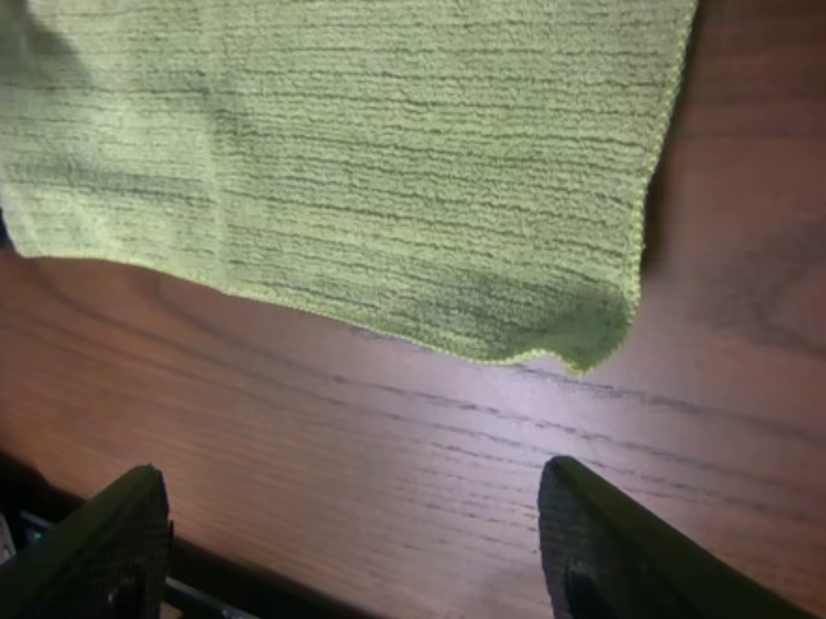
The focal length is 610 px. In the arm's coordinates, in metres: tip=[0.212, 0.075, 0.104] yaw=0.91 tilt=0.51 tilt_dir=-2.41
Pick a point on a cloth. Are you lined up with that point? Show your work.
Cloth: at (341, 131)
Where the gripper would land: (523, 288)
Error right in the picture ≈ -0.068 m
Error up in the picture ≈ 0.045 m
Picture right, in the arm's axes = (cos(yaw), sin(yaw)) = (cos(0.91), sin(0.91)) = (0.614, 0.790)
Picture up, in the arm's axes = (-sin(yaw), cos(yaw)) = (-0.790, 0.614)
Move = error right × picture right + error up × picture up = -0.068 × (0.614, 0.790) + 0.045 × (-0.790, 0.614) = (-0.077, -0.026) m
Goal = tip + move = (0.212, 0.075) + (-0.077, -0.026) = (0.135, 0.049) m
Distance to move = √((-0.077)² + (-0.026)²) = 0.081 m
Lined up (within 0.02 m)? 0.081 ≥ 0.02, so no
